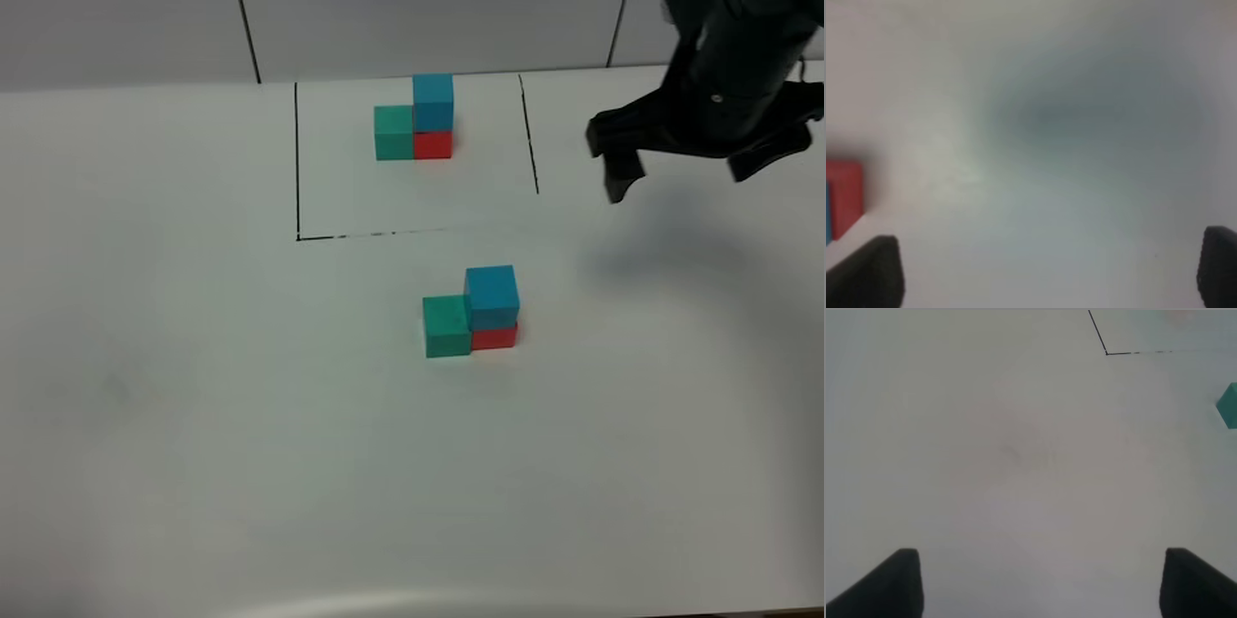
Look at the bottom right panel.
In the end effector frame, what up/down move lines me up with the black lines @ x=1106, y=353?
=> 1.0 centimetres up.
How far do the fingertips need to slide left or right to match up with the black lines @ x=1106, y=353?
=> 9.6 centimetres right.
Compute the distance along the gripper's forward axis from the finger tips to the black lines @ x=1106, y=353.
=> 44.0 centimetres.
